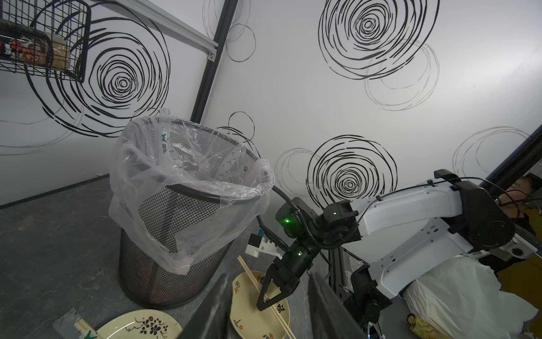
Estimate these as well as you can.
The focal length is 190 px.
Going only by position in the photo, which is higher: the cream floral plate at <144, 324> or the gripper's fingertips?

The gripper's fingertips.

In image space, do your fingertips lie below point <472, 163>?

Yes.

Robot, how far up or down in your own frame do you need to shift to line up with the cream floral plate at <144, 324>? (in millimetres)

Down by 268 millimetres.

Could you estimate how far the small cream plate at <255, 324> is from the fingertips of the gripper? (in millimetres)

392 millimetres.

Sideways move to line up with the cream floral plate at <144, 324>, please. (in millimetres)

Left by 209 millimetres.

